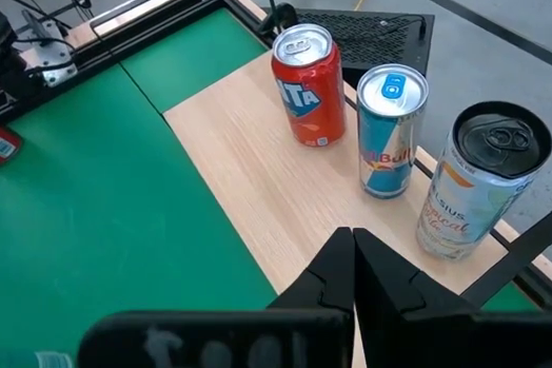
If the camera were focused on the red can located at column 310, row 82, would switching to the pale tall can located at column 479, row 178 mean focusing nearer?
Answer: Yes.
Suppose the pale tall can located at column 479, row 178 leans over sideways onto the red can located at column 310, row 82. Which side of the pale tall can located at column 479, row 178 should be propped, left or right, camera's view?
Answer: Left.
Would it be a mistake to describe the blue can located at column 392, row 124 as being to the left of the pale tall can located at column 479, row 178 in this photo?
Answer: No.
Suppose you stand behind the camera facing the same way. Which shoulder, right or left, is the blue can located at column 392, row 124 farther from?
Answer: Left.
When painting this scene from back to front, would the red can located at column 310, row 82 be painted before the pale tall can located at column 479, row 178?
Answer: Yes.
